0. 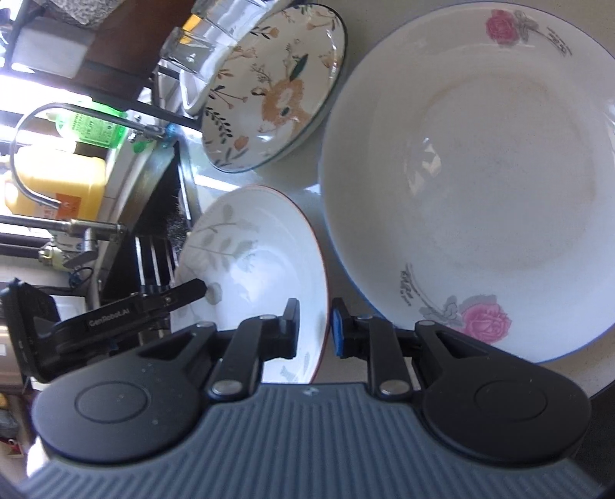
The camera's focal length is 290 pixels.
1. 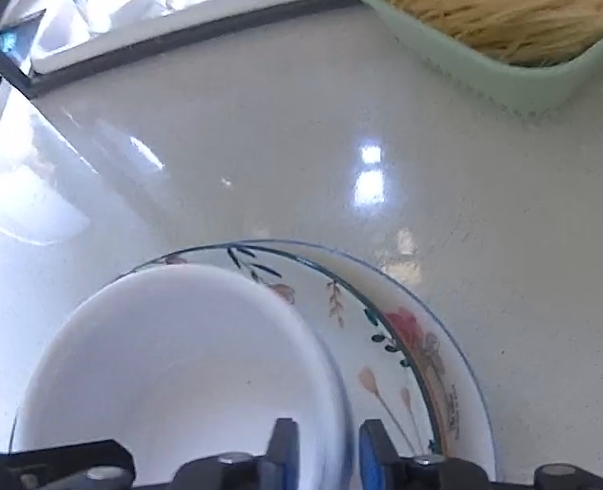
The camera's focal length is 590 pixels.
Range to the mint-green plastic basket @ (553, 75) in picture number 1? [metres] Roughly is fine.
0.22 m.
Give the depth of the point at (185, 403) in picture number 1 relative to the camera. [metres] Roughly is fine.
0.18 m.
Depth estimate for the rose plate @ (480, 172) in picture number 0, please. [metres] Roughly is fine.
0.14 m.
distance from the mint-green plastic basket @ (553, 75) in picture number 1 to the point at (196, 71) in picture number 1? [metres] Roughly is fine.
0.23 m.
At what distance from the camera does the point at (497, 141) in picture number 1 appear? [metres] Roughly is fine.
0.28 m.
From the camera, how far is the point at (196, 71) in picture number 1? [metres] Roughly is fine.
0.37 m.
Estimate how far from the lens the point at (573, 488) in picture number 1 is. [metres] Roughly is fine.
0.08 m.
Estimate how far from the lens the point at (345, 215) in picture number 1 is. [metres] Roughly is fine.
0.29 m.
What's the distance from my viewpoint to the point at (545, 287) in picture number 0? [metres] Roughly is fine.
0.11 m.
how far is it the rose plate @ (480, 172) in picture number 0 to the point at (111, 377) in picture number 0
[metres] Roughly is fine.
0.18 m.
